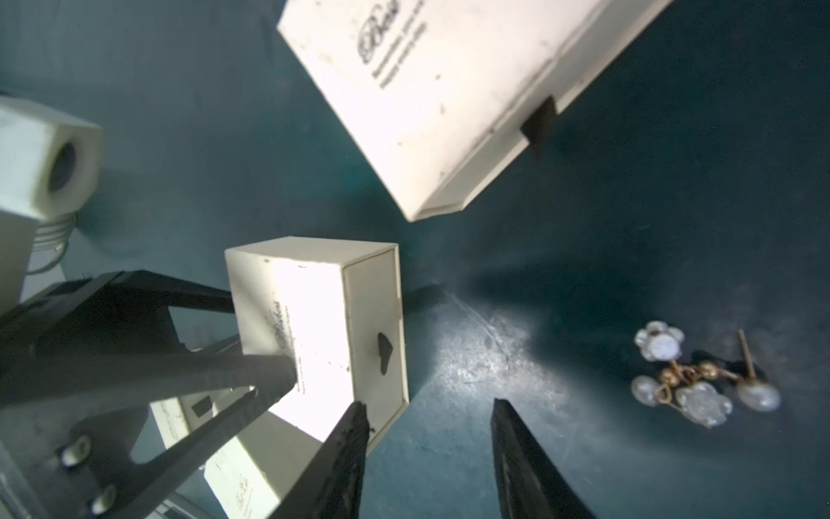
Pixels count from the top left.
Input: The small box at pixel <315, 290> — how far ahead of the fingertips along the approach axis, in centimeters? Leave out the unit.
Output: 3.2
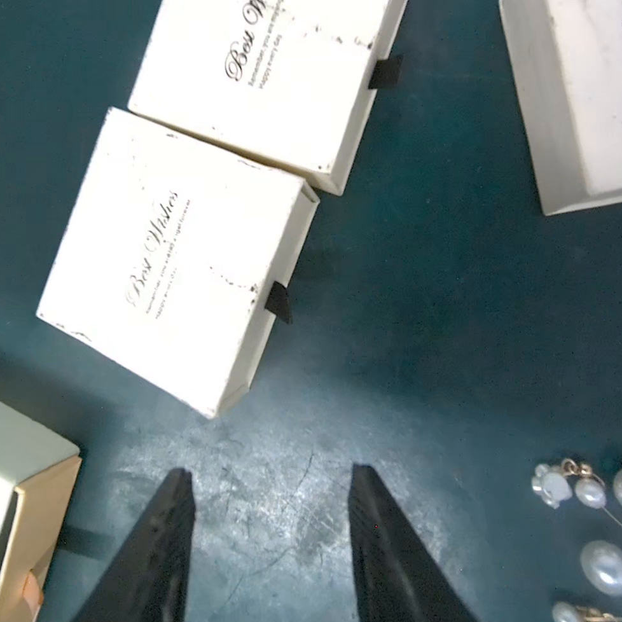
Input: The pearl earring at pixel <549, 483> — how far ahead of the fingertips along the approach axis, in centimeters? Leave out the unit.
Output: 3.5
